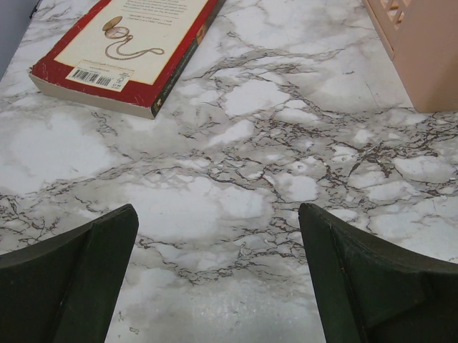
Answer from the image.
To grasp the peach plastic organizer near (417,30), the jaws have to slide right.
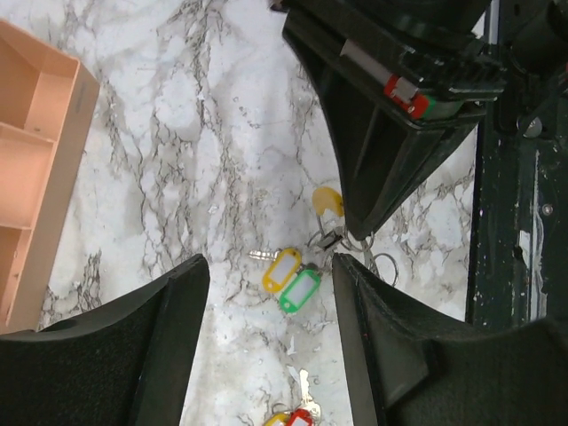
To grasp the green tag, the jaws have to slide right.
